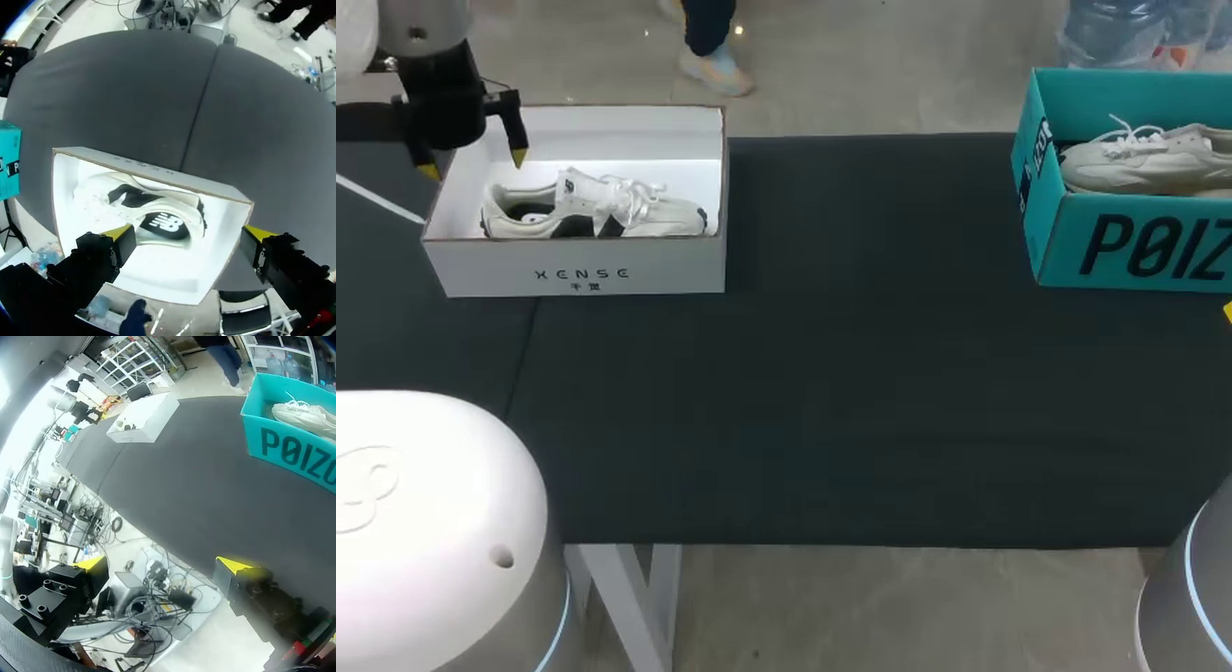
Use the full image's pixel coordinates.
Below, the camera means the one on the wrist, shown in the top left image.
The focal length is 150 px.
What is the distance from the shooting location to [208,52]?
0.26 metres

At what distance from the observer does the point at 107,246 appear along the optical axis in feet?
0.23

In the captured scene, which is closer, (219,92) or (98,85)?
(219,92)

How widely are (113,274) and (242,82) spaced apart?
0.37 metres

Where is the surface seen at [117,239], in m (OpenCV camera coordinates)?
(-0.033, 0.043, 0.081)

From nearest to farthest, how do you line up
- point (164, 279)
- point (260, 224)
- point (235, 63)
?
point (235, 63) → point (260, 224) → point (164, 279)

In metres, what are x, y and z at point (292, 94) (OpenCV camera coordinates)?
(0.303, -0.192, 0.239)

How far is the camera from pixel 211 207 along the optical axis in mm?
296

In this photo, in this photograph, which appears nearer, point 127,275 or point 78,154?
point 78,154

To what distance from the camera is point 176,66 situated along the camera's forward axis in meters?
0.28

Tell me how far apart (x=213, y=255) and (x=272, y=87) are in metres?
0.42

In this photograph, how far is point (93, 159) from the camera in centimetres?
21.9

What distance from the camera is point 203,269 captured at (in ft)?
1.03

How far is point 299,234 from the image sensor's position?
0.28 metres

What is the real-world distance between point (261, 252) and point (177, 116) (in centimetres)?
27.6

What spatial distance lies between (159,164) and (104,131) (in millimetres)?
153

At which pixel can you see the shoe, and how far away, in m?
[144,208], 0.223 m

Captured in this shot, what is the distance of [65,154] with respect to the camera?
0.739 ft
